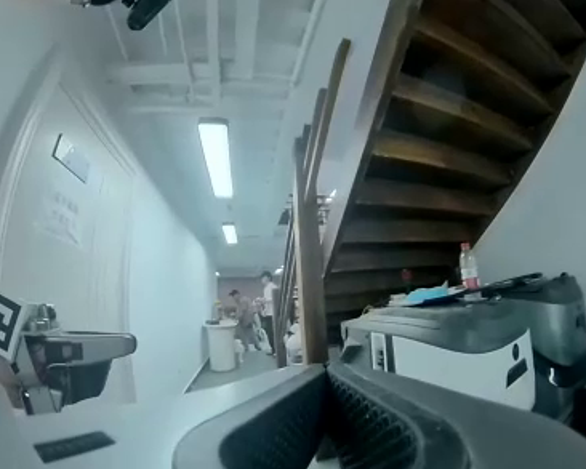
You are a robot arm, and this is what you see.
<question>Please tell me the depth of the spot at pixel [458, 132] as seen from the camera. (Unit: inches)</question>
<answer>Approximately 41.8 in.</answer>
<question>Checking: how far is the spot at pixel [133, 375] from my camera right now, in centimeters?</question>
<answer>Approximately 144.9 cm.</answer>
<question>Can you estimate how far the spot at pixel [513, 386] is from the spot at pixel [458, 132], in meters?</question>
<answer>Approximately 1.197 m.</answer>
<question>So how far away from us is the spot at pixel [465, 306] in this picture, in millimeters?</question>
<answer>Approximately 633 mm.</answer>
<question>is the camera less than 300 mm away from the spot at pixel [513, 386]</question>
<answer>No.</answer>
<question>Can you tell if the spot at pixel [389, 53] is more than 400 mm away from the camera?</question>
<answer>Yes.</answer>
